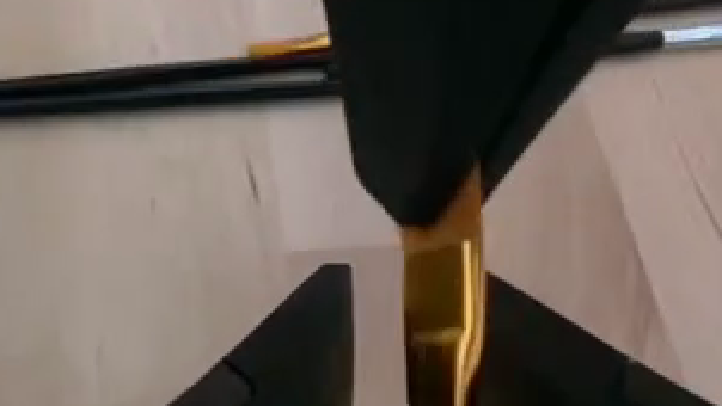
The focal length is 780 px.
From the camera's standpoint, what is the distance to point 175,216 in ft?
0.603

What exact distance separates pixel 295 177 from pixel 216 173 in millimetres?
20

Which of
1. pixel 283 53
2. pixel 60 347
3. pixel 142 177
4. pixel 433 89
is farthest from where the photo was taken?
pixel 283 53

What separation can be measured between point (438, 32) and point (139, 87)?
14.5cm

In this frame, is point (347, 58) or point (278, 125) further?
point (278, 125)

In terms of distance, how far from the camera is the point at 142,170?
0.614 ft

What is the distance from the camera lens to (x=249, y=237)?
0.607 feet

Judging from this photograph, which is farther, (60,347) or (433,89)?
(60,347)

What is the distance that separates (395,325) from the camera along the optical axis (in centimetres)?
18.3

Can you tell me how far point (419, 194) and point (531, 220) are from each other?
130mm

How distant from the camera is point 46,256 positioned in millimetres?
173

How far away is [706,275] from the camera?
20.7 centimetres

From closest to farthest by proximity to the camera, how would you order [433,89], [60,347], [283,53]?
[433,89]
[60,347]
[283,53]

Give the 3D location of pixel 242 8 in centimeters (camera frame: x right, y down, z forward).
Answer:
(-3.3, -5.5, 21.5)

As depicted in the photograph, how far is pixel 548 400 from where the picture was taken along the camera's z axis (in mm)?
70

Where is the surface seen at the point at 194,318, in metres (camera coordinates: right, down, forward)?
(-0.037, 0.026, 0.174)

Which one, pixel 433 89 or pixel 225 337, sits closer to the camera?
pixel 433 89

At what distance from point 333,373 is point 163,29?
15.2 centimetres

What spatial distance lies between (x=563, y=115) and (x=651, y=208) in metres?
0.035

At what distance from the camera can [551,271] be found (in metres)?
0.198

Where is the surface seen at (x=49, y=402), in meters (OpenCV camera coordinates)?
(-0.065, 0.041, 0.160)

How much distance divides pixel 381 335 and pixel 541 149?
0.236 feet

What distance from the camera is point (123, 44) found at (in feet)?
0.661
